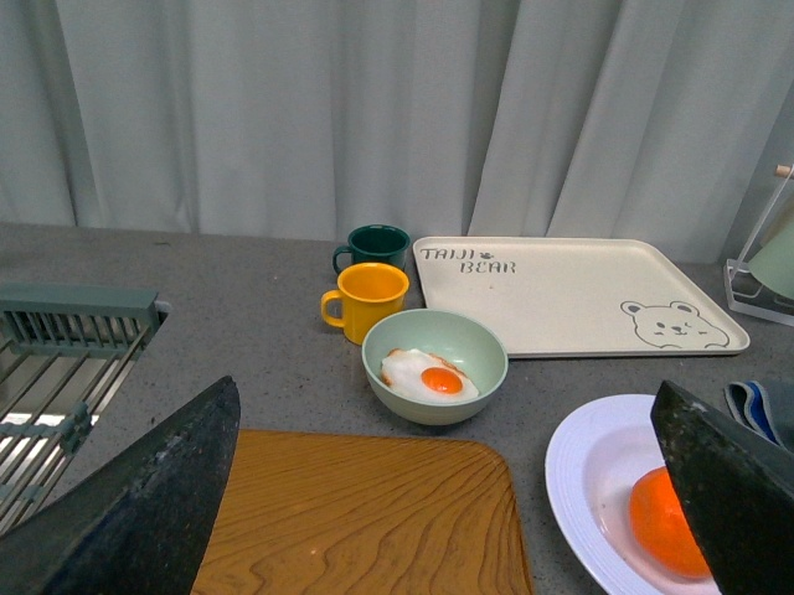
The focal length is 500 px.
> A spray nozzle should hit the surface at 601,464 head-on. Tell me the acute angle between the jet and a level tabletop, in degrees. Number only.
48
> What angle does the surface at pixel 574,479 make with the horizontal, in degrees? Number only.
13
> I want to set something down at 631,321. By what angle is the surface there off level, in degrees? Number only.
2
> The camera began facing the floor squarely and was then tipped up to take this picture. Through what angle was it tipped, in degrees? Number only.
58
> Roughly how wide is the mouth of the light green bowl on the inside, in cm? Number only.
12.6
